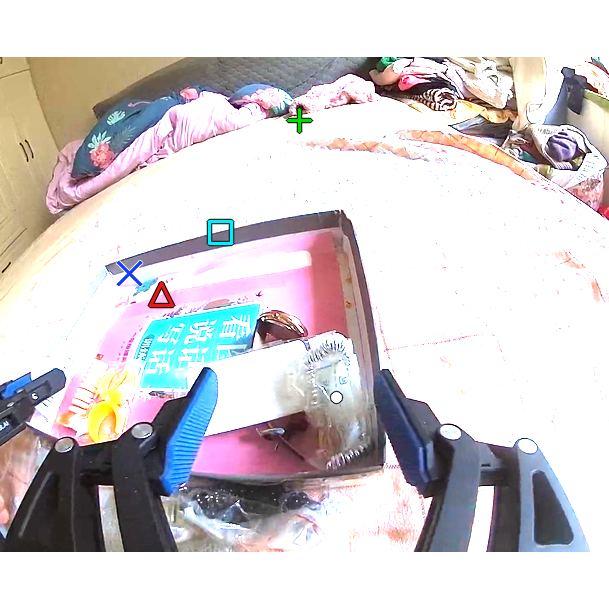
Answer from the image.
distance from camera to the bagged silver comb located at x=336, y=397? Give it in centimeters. 12.7 cm.
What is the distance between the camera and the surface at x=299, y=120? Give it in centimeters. 97.4 cm.
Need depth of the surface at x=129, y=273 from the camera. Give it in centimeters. 31.2 cm.
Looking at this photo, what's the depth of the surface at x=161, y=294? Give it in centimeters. 28.9 cm.
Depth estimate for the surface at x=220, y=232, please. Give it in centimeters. 28.4 cm.
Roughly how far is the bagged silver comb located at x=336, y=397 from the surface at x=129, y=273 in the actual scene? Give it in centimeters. 30.9 cm.
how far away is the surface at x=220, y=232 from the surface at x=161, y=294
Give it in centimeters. 9.4 cm.
